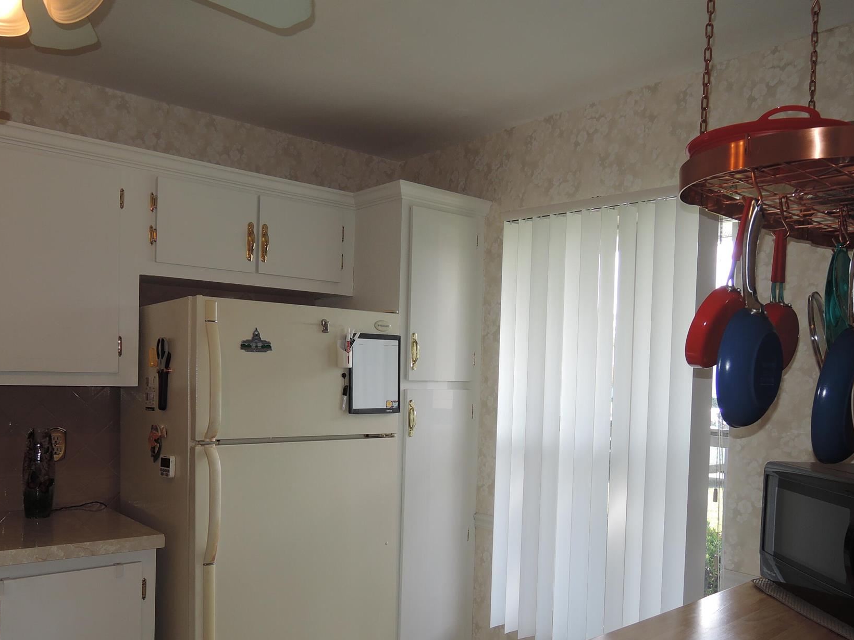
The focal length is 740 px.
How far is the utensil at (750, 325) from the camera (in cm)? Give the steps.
Edge pixels: (757, 201), (740, 428)
Physical span ≈ 36.3 cm
Span in the image = √((757 − 740)² + (428 − 201)²) = 228 px
Depth = focal length × physical span ÷ span in the image = 740 × 36.3 ÷ 228 = 117.8 cm
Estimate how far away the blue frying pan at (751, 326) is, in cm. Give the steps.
Edge pixels: (760, 204), (732, 428)
Physical span ≈ 36.0 cm
Span in the image = √((760 − 732)² + (428 − 204)²) = 226 px
Depth = focal length × physical span ÷ span in the image = 740 × 36.0 ÷ 226 = 117.9 cm
